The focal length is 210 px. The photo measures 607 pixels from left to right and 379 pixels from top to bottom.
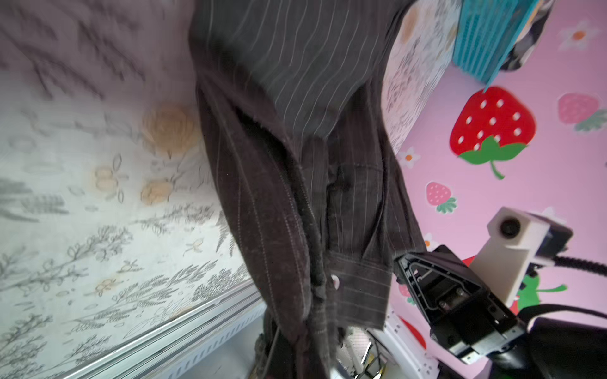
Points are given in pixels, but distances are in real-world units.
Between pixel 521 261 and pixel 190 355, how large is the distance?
376mm

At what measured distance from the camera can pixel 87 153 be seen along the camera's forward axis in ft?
0.323

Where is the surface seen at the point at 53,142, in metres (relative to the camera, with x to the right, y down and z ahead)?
(-0.101, -0.022, 0.089)

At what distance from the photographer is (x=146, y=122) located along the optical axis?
0.109 metres

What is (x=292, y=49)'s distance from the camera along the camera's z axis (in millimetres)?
138

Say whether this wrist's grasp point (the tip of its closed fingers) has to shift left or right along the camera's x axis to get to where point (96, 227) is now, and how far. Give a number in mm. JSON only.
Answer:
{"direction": "left", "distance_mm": 109}

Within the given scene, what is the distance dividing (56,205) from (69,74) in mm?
57

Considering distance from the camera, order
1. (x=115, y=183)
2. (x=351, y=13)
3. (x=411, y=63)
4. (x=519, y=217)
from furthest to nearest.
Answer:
(x=411, y=63), (x=519, y=217), (x=351, y=13), (x=115, y=183)

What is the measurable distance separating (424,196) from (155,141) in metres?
0.708

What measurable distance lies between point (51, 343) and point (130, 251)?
0.066 m

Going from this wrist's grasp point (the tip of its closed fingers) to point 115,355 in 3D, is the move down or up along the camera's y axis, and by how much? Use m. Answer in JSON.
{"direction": "down", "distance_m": 0.071}

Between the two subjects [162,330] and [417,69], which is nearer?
[162,330]

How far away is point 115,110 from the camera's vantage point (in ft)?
0.319

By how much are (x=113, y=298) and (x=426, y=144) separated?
2.433 feet

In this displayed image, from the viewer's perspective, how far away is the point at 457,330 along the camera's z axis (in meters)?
0.199

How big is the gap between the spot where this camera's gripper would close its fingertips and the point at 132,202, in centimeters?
11.1

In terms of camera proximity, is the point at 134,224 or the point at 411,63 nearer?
the point at 134,224

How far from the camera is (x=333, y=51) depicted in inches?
6.41

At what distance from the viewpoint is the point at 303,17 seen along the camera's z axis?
0.429 feet

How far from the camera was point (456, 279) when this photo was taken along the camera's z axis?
20.9 cm

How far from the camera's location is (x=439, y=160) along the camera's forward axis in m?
0.616

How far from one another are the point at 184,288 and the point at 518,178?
75.2cm

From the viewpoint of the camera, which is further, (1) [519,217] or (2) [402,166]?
(2) [402,166]

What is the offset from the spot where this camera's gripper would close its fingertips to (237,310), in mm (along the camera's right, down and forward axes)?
(-85, 106, 225)

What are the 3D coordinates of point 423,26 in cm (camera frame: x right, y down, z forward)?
(18.5, -23.2, 30.5)

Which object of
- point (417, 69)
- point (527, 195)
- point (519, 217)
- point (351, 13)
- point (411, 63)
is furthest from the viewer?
point (527, 195)

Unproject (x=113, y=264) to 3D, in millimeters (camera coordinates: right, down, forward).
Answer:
(-116, 39, 136)
